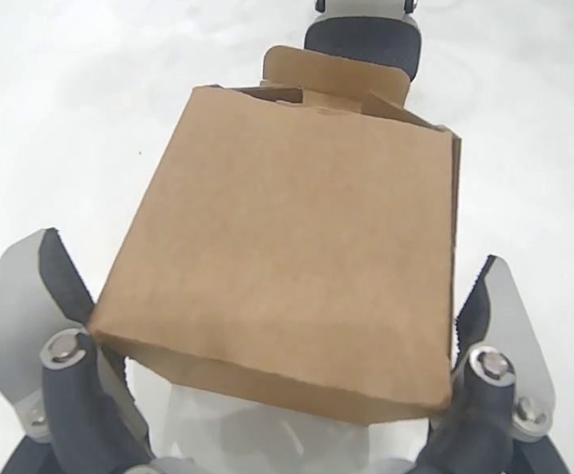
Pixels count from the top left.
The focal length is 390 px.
1. I need the actual distance from the point at x=411, y=260 to the carton at x=296, y=245, not the on-screen one.
2.8 centimetres.
